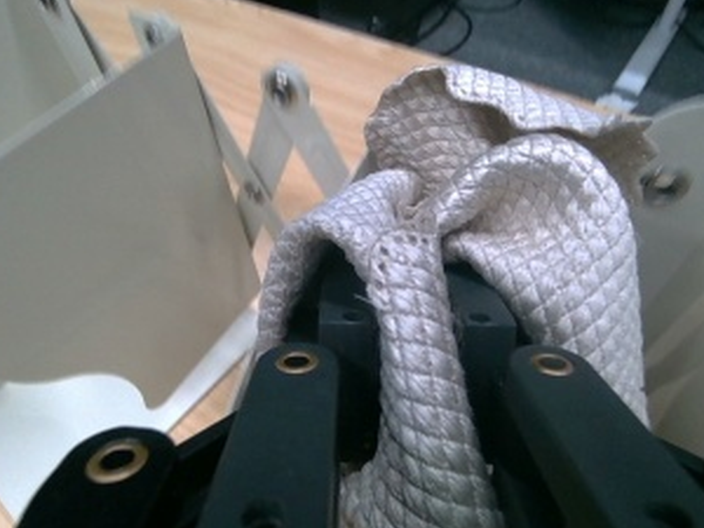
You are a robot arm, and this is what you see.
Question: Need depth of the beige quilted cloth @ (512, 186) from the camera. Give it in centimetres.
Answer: 8.7 centimetres

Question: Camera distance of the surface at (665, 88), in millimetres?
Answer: 1317 millimetres

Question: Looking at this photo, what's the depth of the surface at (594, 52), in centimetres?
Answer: 142.7 centimetres

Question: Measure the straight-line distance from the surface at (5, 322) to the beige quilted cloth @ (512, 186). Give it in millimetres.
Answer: 132 millimetres

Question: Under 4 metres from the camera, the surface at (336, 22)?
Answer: Yes

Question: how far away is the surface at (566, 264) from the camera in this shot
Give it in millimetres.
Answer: 85 millimetres

